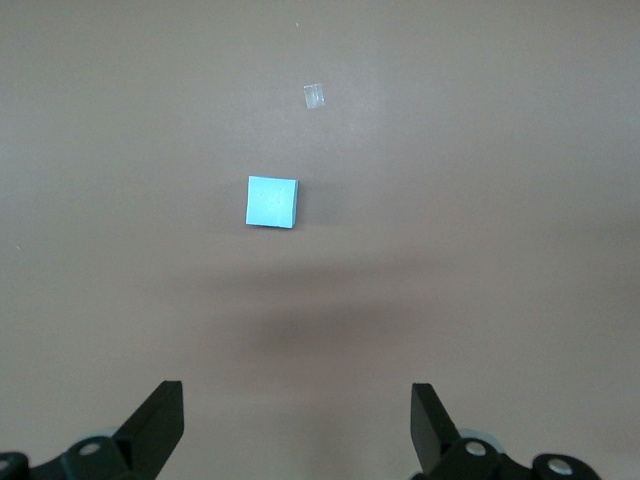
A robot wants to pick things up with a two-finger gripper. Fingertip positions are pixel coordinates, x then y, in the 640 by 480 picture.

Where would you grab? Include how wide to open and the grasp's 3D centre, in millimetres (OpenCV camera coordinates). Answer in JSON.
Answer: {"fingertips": [[244, 197], [302, 203]], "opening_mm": 78, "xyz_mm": [-67, -59, 522]}

